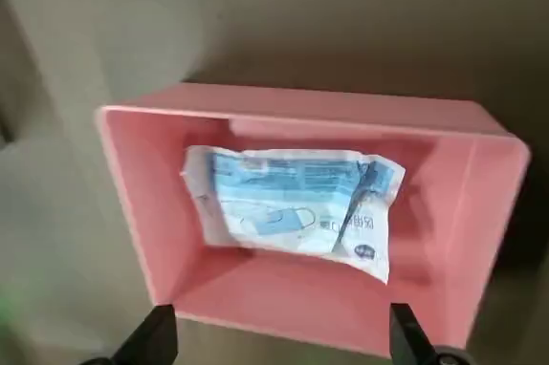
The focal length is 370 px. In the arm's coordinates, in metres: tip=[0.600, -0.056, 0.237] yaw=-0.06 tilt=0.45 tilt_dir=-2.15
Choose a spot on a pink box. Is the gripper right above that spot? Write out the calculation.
Pink box: pixel (465, 165)
Where the gripper would land: (355, 118)
Error right in the picture ≈ 0.109 m
Error up in the picture ≈ -0.040 m
Picture right, in the arm's axes = (cos(yaw), sin(yaw)) = (cos(-0.06), sin(-0.06)) = (0.998, -0.060)
Picture up, in the arm's axes = (-sin(yaw), cos(yaw)) = (0.060, 0.998)
Move = error right × picture right + error up × picture up = 0.109 × (0.998, -0.060) + (-0.040) × (0.060, 0.998) = (0.106, -0.046) m
Goal = tip + move = (0.600, -0.056) + (0.106, -0.046) = (0.706, -0.102) m
Length of the move = √(0.106² + (-0.046)²) = 0.116 m
Lined up (within 0.02 m)? 0.116 ≥ 0.02, so no
